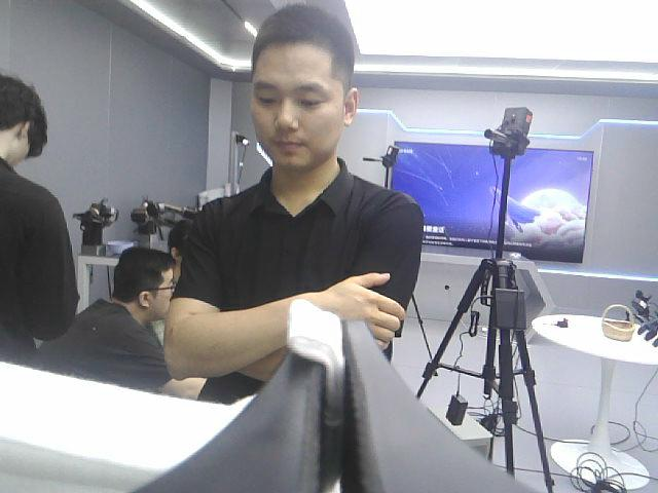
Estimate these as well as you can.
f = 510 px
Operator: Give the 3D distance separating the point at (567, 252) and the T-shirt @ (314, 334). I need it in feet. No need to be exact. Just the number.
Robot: 14
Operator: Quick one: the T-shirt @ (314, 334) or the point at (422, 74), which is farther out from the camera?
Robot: point at (422, 74)
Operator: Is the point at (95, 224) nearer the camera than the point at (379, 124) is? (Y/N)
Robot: Y.
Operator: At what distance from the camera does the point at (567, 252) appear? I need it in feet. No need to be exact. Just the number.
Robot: 13
